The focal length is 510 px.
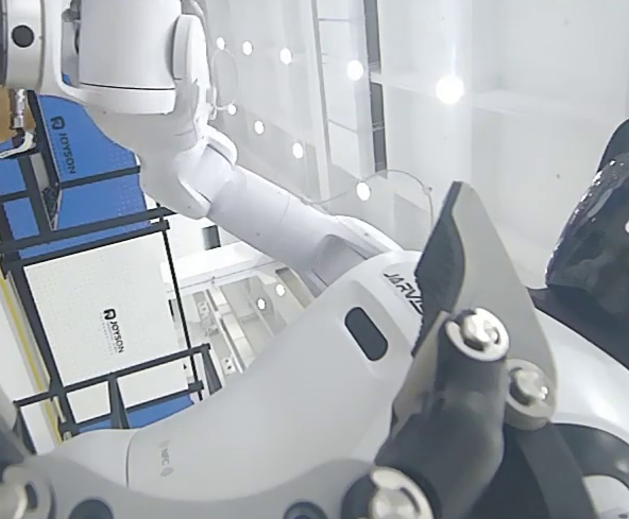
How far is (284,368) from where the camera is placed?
53.7cm

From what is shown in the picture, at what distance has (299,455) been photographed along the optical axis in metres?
0.471

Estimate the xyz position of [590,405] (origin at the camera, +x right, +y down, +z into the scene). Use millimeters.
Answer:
(204, 107, 446)

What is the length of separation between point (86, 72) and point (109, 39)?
0.027 metres

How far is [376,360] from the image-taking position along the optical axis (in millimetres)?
487

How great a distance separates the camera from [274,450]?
48.2cm

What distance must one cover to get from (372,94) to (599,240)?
4.922 metres

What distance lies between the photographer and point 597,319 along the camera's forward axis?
0.558 metres

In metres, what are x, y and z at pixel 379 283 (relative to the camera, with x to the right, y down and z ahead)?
(0.061, 0.022, 0.529)

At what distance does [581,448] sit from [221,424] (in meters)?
0.297

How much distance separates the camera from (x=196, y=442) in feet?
1.679

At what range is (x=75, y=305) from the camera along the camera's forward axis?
3.444 meters

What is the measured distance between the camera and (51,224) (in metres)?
1.091

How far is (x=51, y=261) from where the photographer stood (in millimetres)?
3220

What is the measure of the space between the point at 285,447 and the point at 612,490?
24.2 centimetres

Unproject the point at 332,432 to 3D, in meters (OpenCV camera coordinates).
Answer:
(0.012, 0.144, 0.469)
